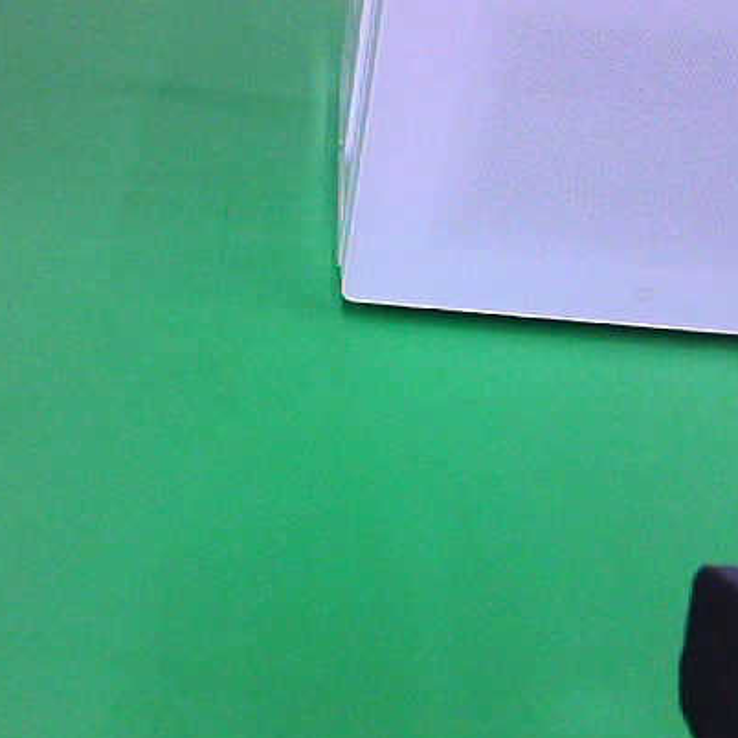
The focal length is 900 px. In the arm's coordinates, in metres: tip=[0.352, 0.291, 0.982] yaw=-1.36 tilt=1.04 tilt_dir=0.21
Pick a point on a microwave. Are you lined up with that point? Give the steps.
Microwave: at (623, 156)
Spot straight below the gripper: below the image
Gap right in the image ~ 0.147 m
Gap up in the image ~ 0.316 m
Image right, in the arm's axes = (cos(yaw), sin(yaw)) = (cos(-1.36), sin(-1.36)) = (0.209, -0.978)
Image up, in the arm's axes = (-sin(yaw), cos(yaw)) = (0.978, 0.209)
Move = gap right * image right + gap up * image up = 0.147 * (0.209, -0.978) + 0.316 * (0.978, 0.209) = (0.340, -0.078) m
Target = tip + move = (0.352, 0.291) + (0.340, -0.078) = (0.692, 0.213) m
Distance to move = sqrt(0.340**2 + (-0.078)**2) = 0.349 m
Lined up (within 0.02 m)? 0.349 >= 0.02, so no
